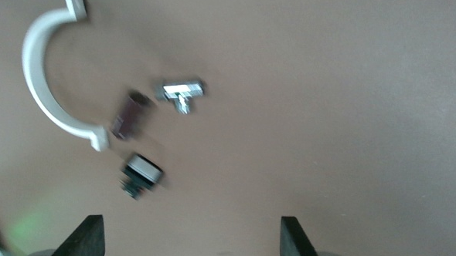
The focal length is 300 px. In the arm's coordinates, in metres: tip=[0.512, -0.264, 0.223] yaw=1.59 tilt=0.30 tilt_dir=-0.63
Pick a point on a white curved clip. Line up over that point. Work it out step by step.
White curved clip: at (46, 24)
Going straight down, the gripper lands at: (235, 112)
Offset right in the picture ≈ -0.229 m
Offset up in the picture ≈ 0.109 m
Picture right, in the arm's axes = (cos(yaw), sin(yaw)) = (cos(1.59), sin(1.59)) = (-0.019, 1.000)
Picture up, in the arm's axes = (-sin(yaw), cos(yaw)) = (-1.000, -0.019)
Move = offset right × picture right + offset up × picture up = -0.229 × (-0.019, 1.000) + 0.109 × (-1.000, -0.019) = (-0.105, -0.231) m
New position = tip + move = (0.512, -0.264) + (-0.105, -0.231) = (0.407, -0.495) m
Length of the move = √((-0.105)² + (-0.231)²) = 0.254 m
Lined up before the move (within 0.02 m)? 0.254 ≥ 0.02, so no
